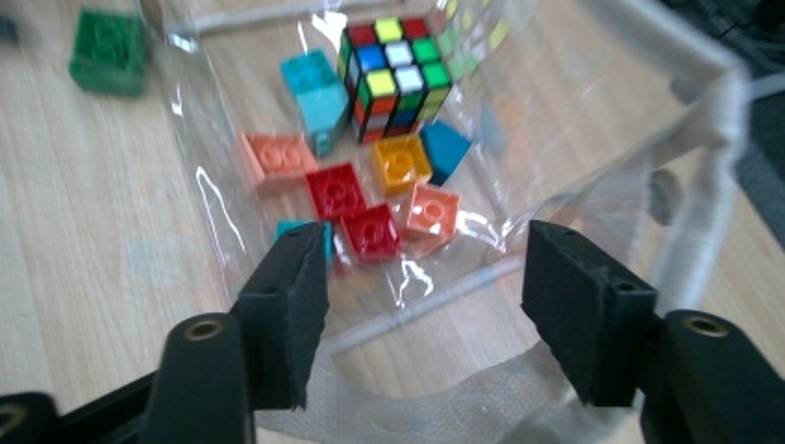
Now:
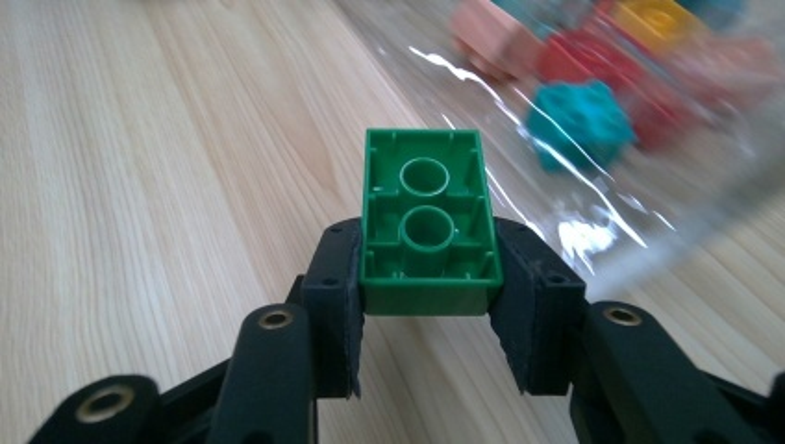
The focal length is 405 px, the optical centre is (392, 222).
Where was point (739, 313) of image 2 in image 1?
[364, 389]
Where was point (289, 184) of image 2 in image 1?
[88, 276]
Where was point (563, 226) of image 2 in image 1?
hidden
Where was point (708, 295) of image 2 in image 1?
[351, 377]
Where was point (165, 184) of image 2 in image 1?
out of view
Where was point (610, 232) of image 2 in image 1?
hidden
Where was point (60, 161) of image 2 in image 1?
out of view
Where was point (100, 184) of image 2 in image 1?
out of view
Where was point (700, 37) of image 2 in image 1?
[418, 187]
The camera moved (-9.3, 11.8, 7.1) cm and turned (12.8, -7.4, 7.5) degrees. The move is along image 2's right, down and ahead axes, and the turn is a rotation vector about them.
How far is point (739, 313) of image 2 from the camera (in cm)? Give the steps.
Same point in image 1: (364, 389)
Lens distortion: small
Without the rotation = (364, 389) rotated by (-12.8, 7.4, -7.5) degrees = (448, 507)
Shift in x = 448 - 739 = -291 px
Pixels from centre = 448 - 392 = 56 px
Depth = (focal length * move right - pixels from centre * move ahead) / shift = (405 * (-9.3) - 56 * 7.1) / (-291) = (-3766.5 - 397.6) / (-291) = -4164.1 / (-291) = 14.3 cm
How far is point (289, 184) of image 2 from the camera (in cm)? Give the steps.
Same point in image 1: (88, 276)
Lens distortion: small
Without the rotation = (88, 276) rotated by (-12.8, 7.4, -7.5) degrees = (162, 400)
Shift in y = 400 - 184 = 216 px
Pixels from centre = 400 - 222 = 178 px
Depth = (focal length * move down - pixels from centre * move ahead) / shift = (405 * 11.8 - 178 * 7.1) / 216 = (4779 - 1263.8) / 216 = 3515.2 / 216 = 16.3 cm
